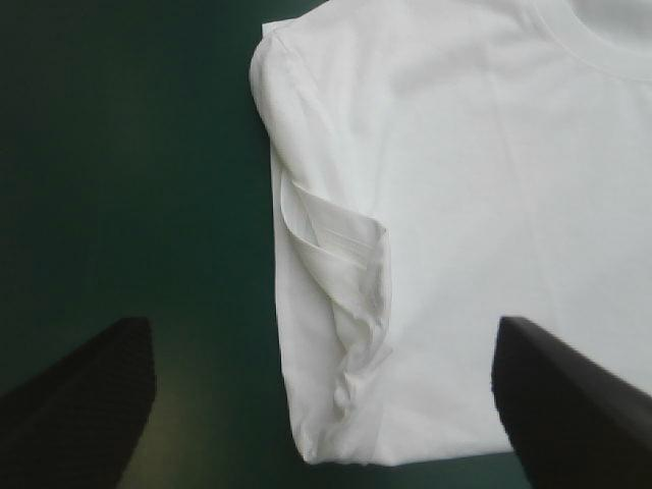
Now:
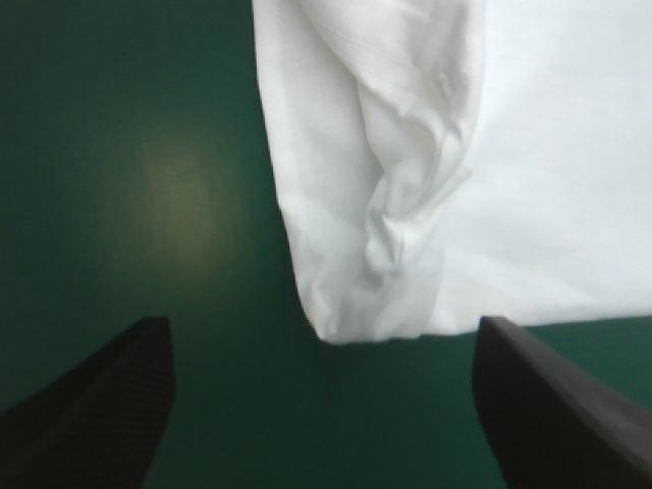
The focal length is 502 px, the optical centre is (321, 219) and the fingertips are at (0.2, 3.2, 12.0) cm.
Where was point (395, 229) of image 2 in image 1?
[351, 379]
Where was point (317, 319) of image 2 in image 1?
[304, 449]
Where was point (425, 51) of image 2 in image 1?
[365, 285]
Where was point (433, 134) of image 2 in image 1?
[368, 326]
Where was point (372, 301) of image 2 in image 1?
[338, 427]
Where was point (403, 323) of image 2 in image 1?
[358, 448]
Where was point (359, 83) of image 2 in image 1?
[332, 301]
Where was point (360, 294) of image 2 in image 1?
[330, 426]
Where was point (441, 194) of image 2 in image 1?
[375, 360]
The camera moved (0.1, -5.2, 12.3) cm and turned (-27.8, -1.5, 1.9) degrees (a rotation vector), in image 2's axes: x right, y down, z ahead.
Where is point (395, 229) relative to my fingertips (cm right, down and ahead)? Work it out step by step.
In image 1: (351, 379)
Lens distortion: small
Corrected for the turn = (351, 379) rotated by (27.8, 1.5, -1.9) degrees = (364, 128)
Disparity in y = 128 - 229 = -101 px
Pixels from centre = 128 - 219 = -91 px
Depth = (focal length * move down - pixels from centre * move ahead) / disparity = (502 * (-5.2) - (-91) * 12.3) / (-101) = (-2610.4 - (-1119.3)) / (-101) = -1491.1 / (-101) = 14.8 cm
Right of the camera = (x - centre x) * depth / focal length = (395 - 321) * 14.8 / 502 = 2.2 cm
Down from the camera = (y - centre y) * depth / focal length = (229 - 219) * 14.8 / 502 = 0.3 cm
From the fingertips = (right, down, depth) - fingertips = (2.2, 0.3, 14.8) - (0.2, 3.2, 12.0) = (2.0, -2.9, 2.8) cm
Between the fingers? no
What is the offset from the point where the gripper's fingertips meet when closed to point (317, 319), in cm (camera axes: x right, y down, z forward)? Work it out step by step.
In image 1: (304, 449)
Lens distortion: small
Corrected for the turn = (304, 449) rotated by (27.8, 1.5, -1.9) degrees = (321, 191)
Disparity in y = 191 - 319 = -128 px
Pixels from centre = 191 - 219 = -28 px
Depth = (focal length * move down - pixels from centre * move ahead) / disparity = (502 * (-5.2) - (-28) * 12.3) / (-128) = (-2610.4 - (-344.4)) / (-128) = -2266 / (-128) = 17.7 cm
Right of the camera = (x - centre x) * depth / focal length = (317 - 321) * 17.7 / 502 = -0.1 cm
Down from the camera = (y - centre y) * depth / focal length = (319 - 219) * 17.7 / 502 = 3.5 cm
From the fingertips = (right, down, depth) - fingertips = (-0.1, 3.5, 17.7) - (0.2, 3.2, 12.0) = (-0.3, 0.3, 5.7) cm
Between the fingers? no
